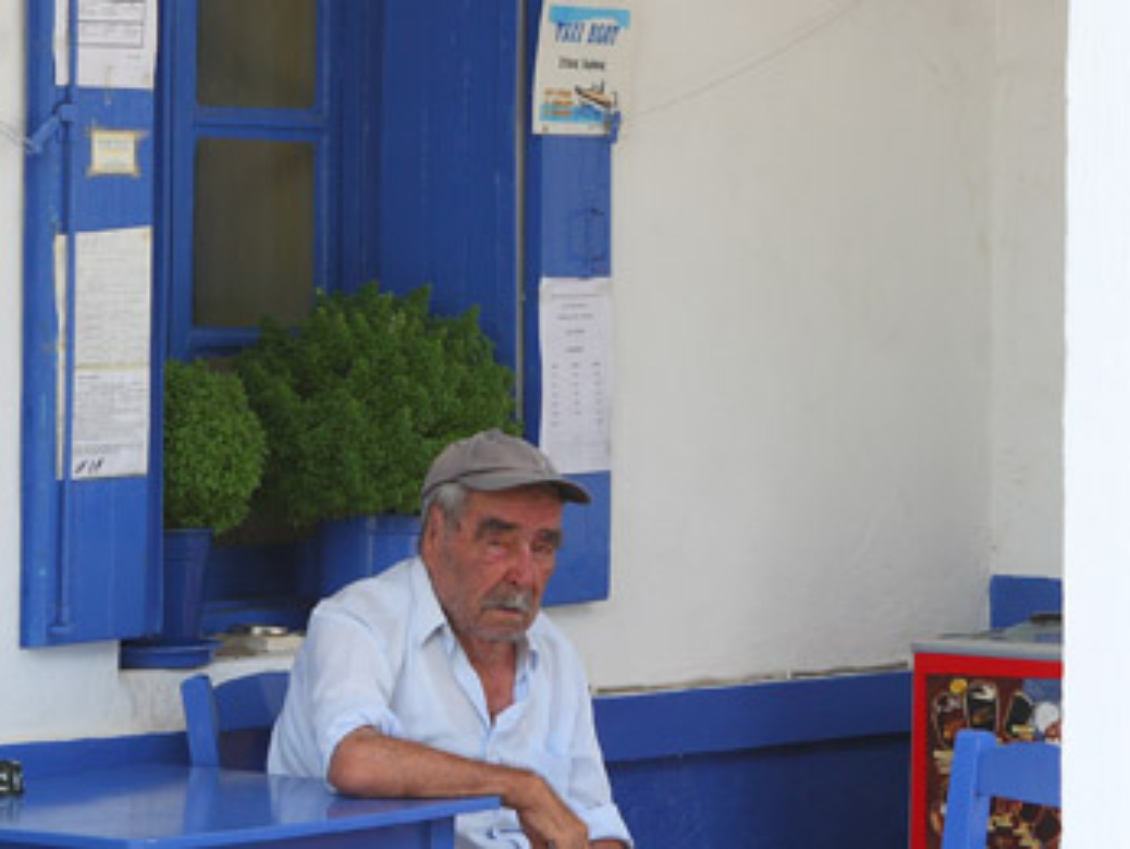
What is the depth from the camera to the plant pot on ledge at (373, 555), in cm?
664.1
